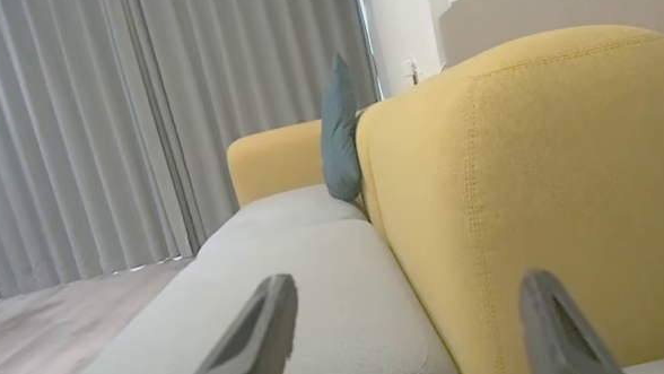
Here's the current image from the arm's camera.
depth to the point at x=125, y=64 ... 3.77 meters
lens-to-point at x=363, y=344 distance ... 0.70 meters
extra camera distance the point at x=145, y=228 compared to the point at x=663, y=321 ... 3.29 meters
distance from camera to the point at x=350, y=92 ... 1.97 meters
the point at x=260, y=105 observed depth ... 3.82 meters
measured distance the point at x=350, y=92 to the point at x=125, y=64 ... 2.29 meters
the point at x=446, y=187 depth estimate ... 0.59 meters
